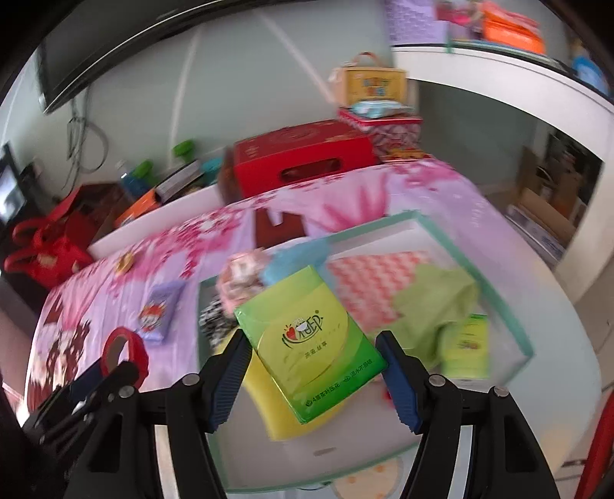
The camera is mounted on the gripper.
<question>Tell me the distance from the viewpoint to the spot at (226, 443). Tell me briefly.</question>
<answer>Somewhere near 16.2 centimeters.</answer>
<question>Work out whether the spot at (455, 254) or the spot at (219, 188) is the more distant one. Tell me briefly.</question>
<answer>Farther: the spot at (219, 188)</answer>
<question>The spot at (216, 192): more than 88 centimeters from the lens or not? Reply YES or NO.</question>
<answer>NO</answer>
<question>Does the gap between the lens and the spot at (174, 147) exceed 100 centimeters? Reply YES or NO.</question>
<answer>NO</answer>
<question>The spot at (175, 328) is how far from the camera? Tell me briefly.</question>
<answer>Maybe 26.1 centimeters.</answer>
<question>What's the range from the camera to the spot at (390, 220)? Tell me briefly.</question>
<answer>Estimated at 28.8 centimeters.</answer>
